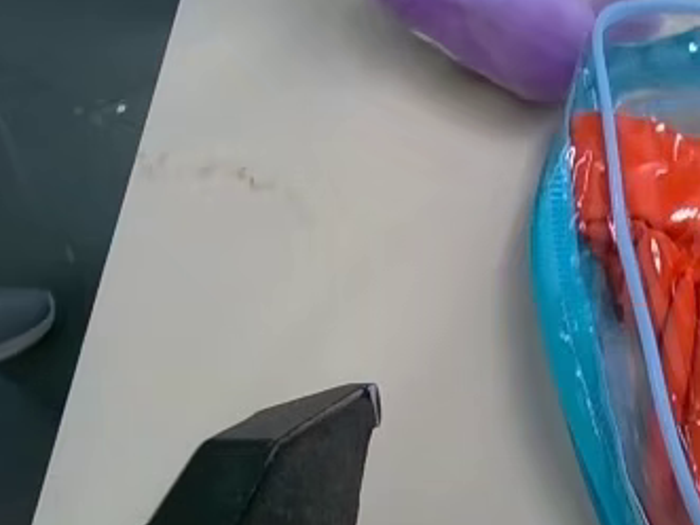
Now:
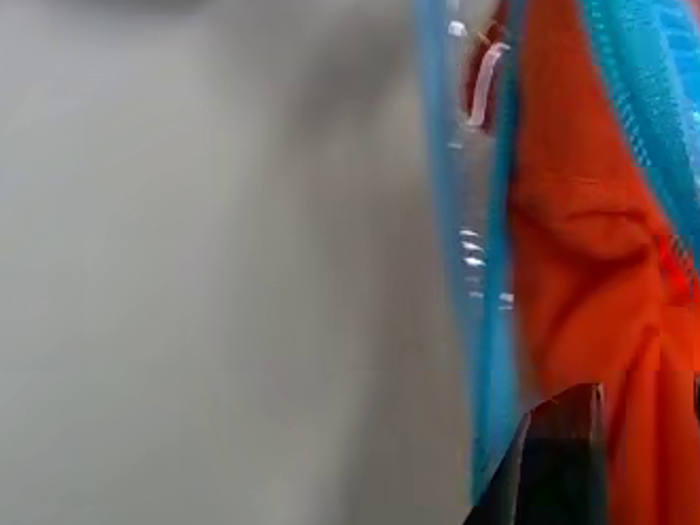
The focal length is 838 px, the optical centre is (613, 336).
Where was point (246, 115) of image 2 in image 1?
hidden
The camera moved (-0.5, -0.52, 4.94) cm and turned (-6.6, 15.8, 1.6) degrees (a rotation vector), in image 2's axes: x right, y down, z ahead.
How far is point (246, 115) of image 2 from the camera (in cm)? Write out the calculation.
Match in image 1: hidden, so can't triangulate
Depth ≈ 18.2 cm
